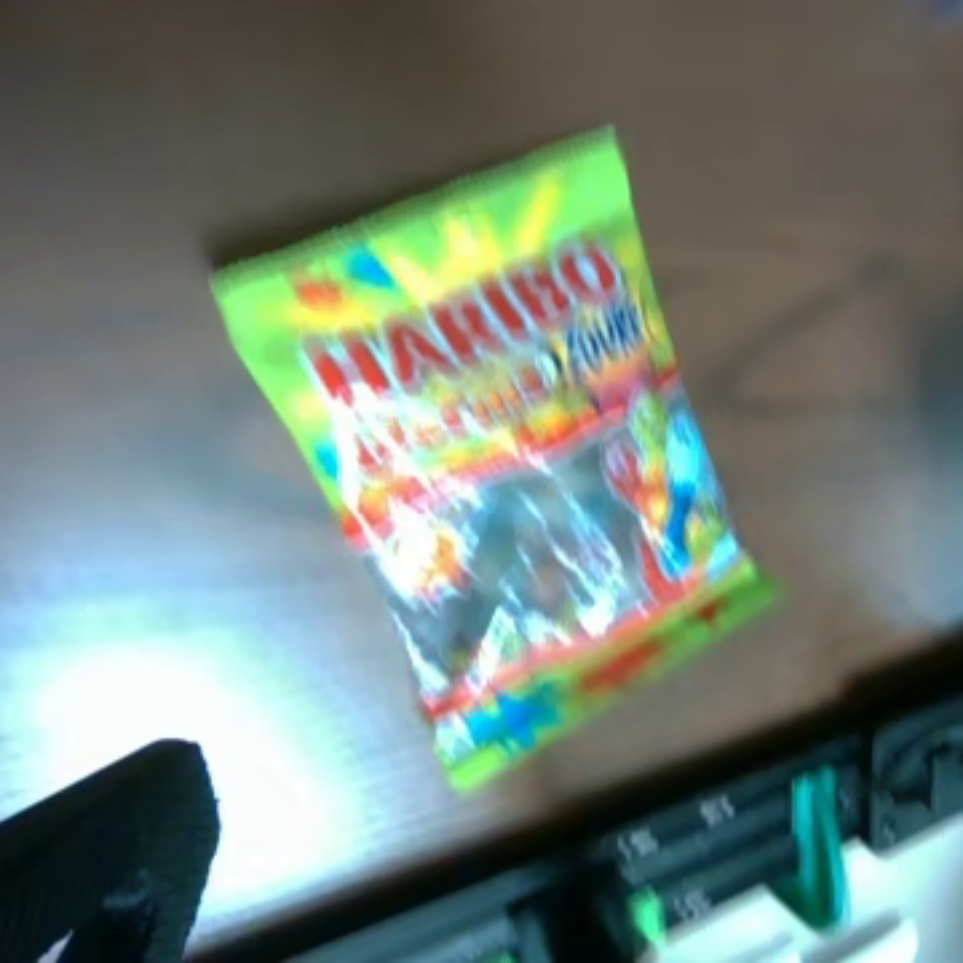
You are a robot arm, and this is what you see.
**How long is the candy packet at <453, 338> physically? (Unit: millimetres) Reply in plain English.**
Along its longest axis, the candy packet at <453, 338> measures 190 mm.

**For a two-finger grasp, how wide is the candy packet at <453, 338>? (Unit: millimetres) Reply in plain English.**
Side to side, the width of the candy packet at <453, 338> is about 128 mm.

